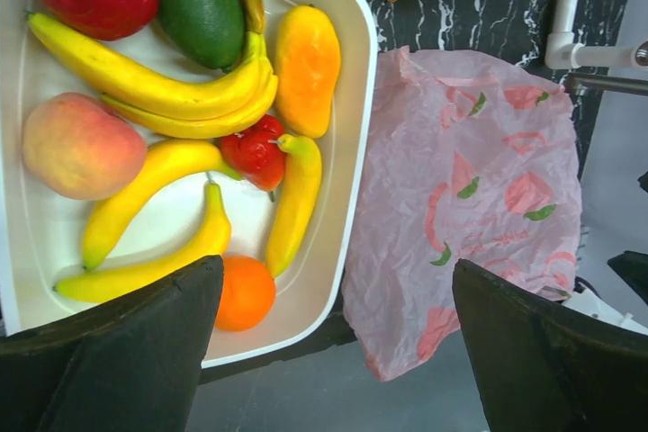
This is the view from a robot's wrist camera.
> If an outpainting tool extended the scene outward past the fruit at [83, 148], away from the orange at [247, 301], which border would grow, left or right?
Left
> Taking error as where the robot ended minus where it should be, in image x increasing rightward: if it should be at the fruit at [83, 148] but ended at the orange at [247, 301], is the error negative or positive?
Positive
> For a loop over y counting down from height-1 in top-left-origin pixel coordinates, which is reached first, the fruit at [83, 148] or the orange at [247, 301]?
The orange
